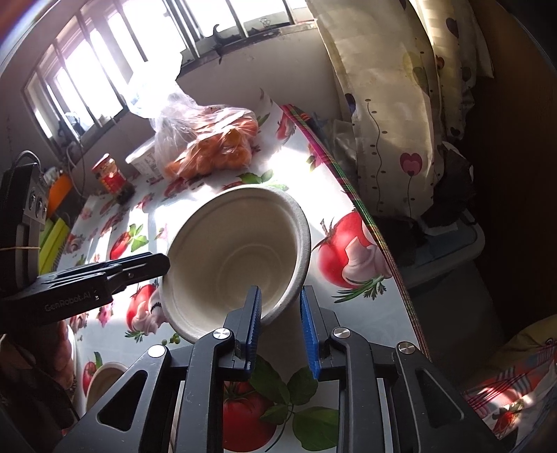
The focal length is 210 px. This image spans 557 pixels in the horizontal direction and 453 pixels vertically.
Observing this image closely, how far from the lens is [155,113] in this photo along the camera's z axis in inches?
8.79

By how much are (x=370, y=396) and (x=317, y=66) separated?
25.64 inches

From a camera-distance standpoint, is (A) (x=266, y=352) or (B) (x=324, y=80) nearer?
(A) (x=266, y=352)

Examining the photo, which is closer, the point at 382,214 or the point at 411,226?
the point at 382,214

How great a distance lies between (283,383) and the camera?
0.127 metres

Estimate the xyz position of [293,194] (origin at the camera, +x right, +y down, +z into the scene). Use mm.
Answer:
(18, -49, 243)

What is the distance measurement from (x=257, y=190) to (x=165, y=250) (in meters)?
0.171

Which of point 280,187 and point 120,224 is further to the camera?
point 120,224

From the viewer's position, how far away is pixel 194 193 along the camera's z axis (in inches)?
13.10

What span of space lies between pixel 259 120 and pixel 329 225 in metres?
0.362

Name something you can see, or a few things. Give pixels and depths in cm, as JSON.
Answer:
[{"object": "curtain", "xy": [382, 104], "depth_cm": 27.1}, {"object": "pale paper bowl", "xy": [240, 244], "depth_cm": 20.0}]

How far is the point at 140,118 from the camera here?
48.9 cm

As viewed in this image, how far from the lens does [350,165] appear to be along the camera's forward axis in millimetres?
441

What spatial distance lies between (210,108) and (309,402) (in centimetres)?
47.0

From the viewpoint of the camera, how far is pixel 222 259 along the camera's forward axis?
199 millimetres

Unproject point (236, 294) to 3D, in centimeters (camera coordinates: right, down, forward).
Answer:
(-3.7, 5.1, 18.2)

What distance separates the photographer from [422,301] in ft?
2.106

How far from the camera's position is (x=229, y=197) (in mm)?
188
